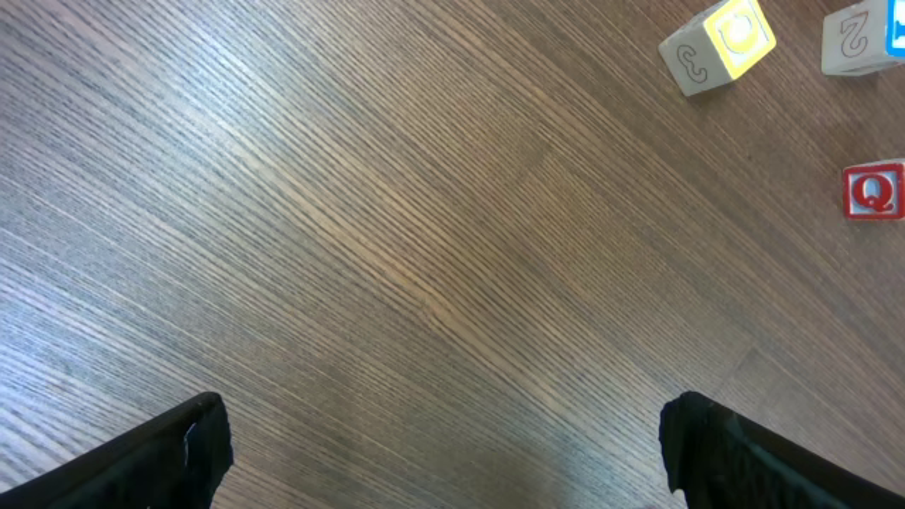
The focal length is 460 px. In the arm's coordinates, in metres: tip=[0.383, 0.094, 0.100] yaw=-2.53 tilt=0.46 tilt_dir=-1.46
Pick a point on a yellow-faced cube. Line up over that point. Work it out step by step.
Yellow-faced cube: pixel (724, 41)
Going straight down, the gripper lands at: (394, 315)
Offset right in the image ≈ 0.141 m
Offset up in the image ≈ 0.122 m
Image right, in the arm's axes = (cos(yaw), sin(yaw)) = (cos(-2.53), sin(-2.53)) = (-0.819, -0.574)
Image up, in the arm's axes = (-sin(yaw), cos(yaw)) = (0.574, -0.819)
Move = offset right × image right + offset up × image up = 0.141 × (-0.819, -0.574) + 0.122 × (0.574, -0.819) = (-0.045, -0.181) m
Target = tip + move = (0.383, 0.094) + (-0.045, -0.181) = (0.338, -0.087) m
Distance to move = √((-0.045)² + (-0.181)²) = 0.187 m
Lined up before the move (within 0.02 m)? 0.187 ≥ 0.02, so no
